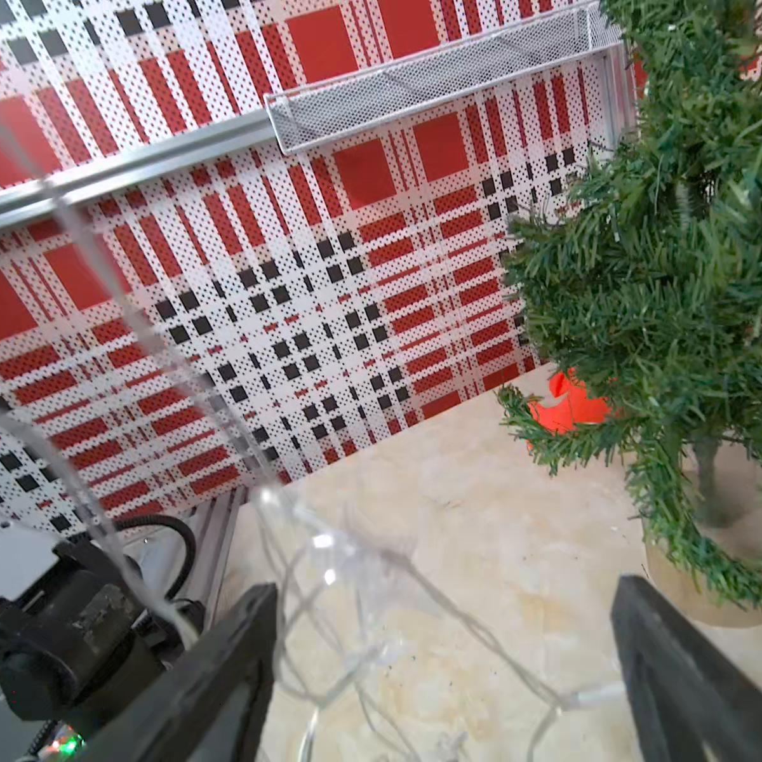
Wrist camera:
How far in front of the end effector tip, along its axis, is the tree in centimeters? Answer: 11.6
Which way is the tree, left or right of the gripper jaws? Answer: right
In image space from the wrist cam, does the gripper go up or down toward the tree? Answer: up
